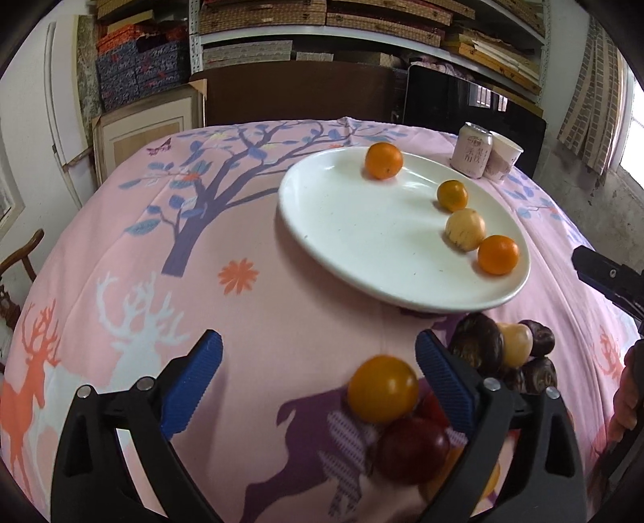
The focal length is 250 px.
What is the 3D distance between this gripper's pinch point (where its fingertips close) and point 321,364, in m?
0.029

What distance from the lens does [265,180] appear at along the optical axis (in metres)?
0.280

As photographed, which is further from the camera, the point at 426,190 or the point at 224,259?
the point at 426,190

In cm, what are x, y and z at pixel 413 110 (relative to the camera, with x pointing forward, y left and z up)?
(86.0, -41.0, 66.8)

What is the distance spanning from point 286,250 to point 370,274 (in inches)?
2.85

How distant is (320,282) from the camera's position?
0.606ft

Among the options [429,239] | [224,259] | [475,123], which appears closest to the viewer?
[224,259]

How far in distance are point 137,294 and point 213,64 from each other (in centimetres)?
112.7

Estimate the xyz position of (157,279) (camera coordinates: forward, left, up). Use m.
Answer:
(0.177, 0.136, -0.012)

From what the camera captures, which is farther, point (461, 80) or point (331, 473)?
point (461, 80)

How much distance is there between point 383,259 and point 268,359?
0.387 ft

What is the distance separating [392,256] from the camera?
20.0 centimetres

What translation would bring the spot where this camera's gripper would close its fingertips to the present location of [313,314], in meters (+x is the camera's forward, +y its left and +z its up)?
(0.036, 0.003, 0.001)

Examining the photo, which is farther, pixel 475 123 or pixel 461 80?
pixel 475 123

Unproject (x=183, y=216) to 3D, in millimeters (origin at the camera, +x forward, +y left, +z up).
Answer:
(236, 145, 53)

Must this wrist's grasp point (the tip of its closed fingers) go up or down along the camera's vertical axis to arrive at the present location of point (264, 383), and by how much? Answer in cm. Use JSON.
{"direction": "down", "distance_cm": 3.5}

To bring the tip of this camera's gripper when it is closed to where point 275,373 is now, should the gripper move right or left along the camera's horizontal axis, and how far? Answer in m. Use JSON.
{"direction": "left", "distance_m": 0.025}

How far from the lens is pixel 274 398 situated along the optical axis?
12.6 centimetres

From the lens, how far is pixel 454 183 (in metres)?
0.233

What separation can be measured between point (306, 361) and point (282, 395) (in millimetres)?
26

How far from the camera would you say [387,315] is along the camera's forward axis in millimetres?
168

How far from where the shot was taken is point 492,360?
0.110 meters

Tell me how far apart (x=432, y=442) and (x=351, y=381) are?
0.177 ft

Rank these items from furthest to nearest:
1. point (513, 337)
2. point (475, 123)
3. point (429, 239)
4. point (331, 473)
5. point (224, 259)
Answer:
point (475, 123) > point (429, 239) > point (224, 259) > point (513, 337) > point (331, 473)

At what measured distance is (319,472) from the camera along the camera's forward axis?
9.8 cm

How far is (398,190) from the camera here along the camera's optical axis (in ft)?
0.914

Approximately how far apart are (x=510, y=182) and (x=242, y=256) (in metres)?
0.497
